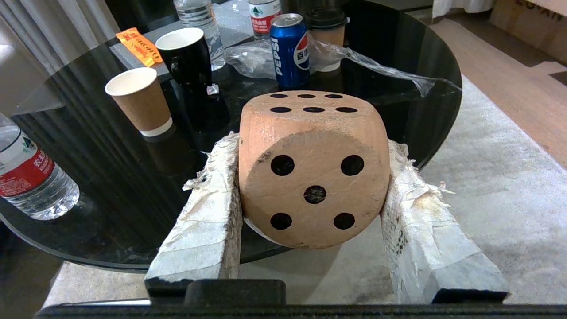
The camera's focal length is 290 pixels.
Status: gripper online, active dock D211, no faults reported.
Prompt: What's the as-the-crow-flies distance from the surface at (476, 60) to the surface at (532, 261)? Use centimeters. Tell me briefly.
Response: Roughly 101.9 centimeters.

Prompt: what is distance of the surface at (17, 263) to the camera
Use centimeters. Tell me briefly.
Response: About 88.2 centimeters from the camera.

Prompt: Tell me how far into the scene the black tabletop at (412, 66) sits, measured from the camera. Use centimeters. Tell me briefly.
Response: About 55.8 centimeters.

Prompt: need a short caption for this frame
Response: Gripper holding a large die by a black table

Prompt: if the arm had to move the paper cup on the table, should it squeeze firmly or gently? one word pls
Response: Gently

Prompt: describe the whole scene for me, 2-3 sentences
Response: A gripper with worn, tape-wrapped fingers is holding a big tan die with black pips. Behind it is a glossy black table with a curved edge, holding cups, a blue Pepsi can, water bottles and some clear plastic wrap. The floor beside the table is pale grey, with a brownish area further back.

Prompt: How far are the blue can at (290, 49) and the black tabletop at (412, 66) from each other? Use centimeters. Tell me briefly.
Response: approx 24.8 centimeters

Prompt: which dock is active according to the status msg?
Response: Dock D211

